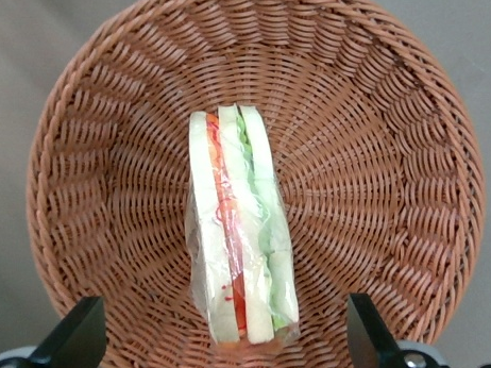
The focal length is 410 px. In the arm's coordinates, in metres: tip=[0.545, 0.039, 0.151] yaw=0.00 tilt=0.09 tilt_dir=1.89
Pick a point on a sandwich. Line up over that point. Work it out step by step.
Sandwich: at (244, 255)
Going straight down, the gripper lands at: (232, 243)
Gap right in the picture ≈ 0.006 m
Gap up in the picture ≈ -0.006 m
Picture right, in the arm's axes = (cos(yaw), sin(yaw)) = (cos(0.00), sin(0.00)) = (1.000, 0.000)
Picture up, in the arm's axes = (-sin(yaw), cos(yaw)) = (0.000, 1.000)
Move = gap right · picture right + gap up · picture up = 0.006 · (1.000, 0.000) + (-0.006) · (0.000, 1.000) = (0.006, -0.006) m
Target = tip + move = (0.545, 0.039) + (0.006, -0.006) = (0.551, 0.033) m
Length of the move = √(0.006² + (-0.006)²) = 0.008 m
Lined up already (within 0.02 m)? 0.008 < 0.02, so yes
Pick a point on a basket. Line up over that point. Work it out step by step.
Basket: at (372, 137)
Going straight down, the gripper lands at: (232, 243)
Gap right in the picture ≈ 0.093 m
Gap up in the picture ≈ 0.049 m
Picture right, in the arm's axes = (cos(yaw), sin(yaw)) = (cos(0.00), sin(0.00)) = (1.000, 0.000)
Picture up, in the arm's axes = (-sin(yaw), cos(yaw)) = (0.000, 1.000)
Move = gap right · picture right + gap up · picture up = 0.093 · (1.000, 0.000) + 0.049 · (0.000, 1.000) = (0.093, 0.049) m
Target = tip + move = (0.545, 0.039) + (0.093, 0.049) = (0.638, 0.088) m
Length of the move = √(0.093² + 0.049²) = 0.105 m
Lined up already (within 0.02 m)? 0.105 ≥ 0.02, so no
